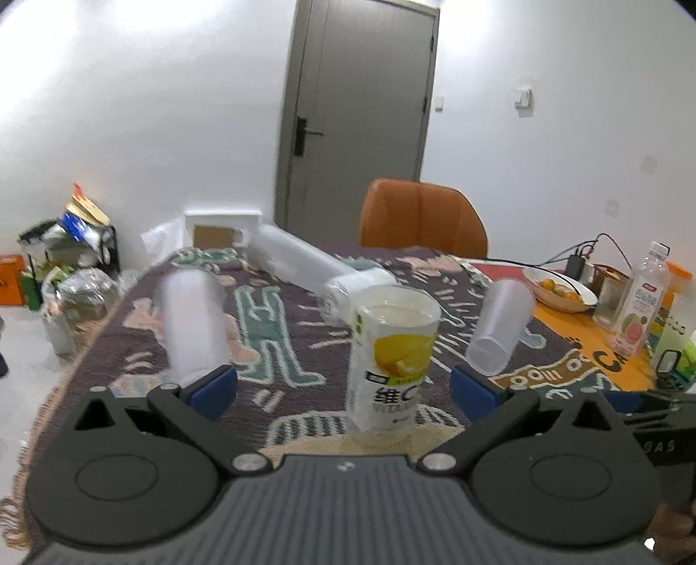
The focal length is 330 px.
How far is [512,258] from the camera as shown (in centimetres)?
123.6

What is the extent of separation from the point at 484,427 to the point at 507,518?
0.033m

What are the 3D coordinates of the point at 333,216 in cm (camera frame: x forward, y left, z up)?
(192.3, 6.8, 45.1)

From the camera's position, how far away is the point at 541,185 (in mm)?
1035

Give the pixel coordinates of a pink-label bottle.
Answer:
(637, 304)

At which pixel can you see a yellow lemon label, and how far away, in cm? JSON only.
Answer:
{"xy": [392, 365], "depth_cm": 21.6}

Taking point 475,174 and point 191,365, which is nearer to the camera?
point 191,365

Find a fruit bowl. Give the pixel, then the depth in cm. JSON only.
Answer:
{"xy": [559, 294], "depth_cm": 62.3}

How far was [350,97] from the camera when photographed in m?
1.637

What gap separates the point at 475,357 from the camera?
36.6 centimetres

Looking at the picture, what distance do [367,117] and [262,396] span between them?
1823mm

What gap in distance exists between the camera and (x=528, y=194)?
1.110 metres

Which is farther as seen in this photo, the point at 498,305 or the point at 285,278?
the point at 285,278

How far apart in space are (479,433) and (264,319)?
378 mm

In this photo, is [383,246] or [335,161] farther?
[335,161]

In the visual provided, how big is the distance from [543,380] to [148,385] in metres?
0.462

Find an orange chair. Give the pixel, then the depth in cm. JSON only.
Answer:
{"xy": [422, 217], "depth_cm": 104.4}

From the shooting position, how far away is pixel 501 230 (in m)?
1.291

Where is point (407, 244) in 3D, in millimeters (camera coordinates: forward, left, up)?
(1024, -201, 152)

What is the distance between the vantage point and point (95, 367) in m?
0.277

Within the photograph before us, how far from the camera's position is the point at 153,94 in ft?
4.331
